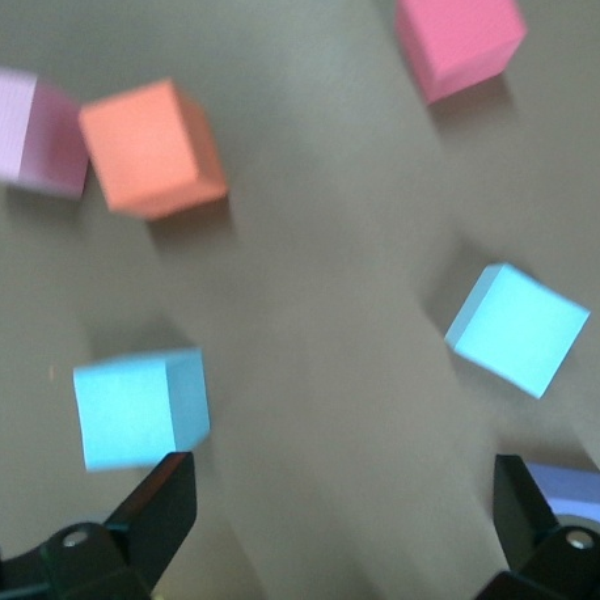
> What planar nudge makes the fingers point straight at the tilted light blue cube at (519, 330)? No need to be exact. Reply in plain English.
In the wrist camera view, aligning the jaws with the tilted light blue cube at (519, 330) takes a move of 4 in right and 1 in up.
> From this vantage point, how far off is the tilted light blue cube at (519, 330)? No need to be exact. Reply in plain English.
The camera is separated from the tilted light blue cube at (519, 330) by 12 in.
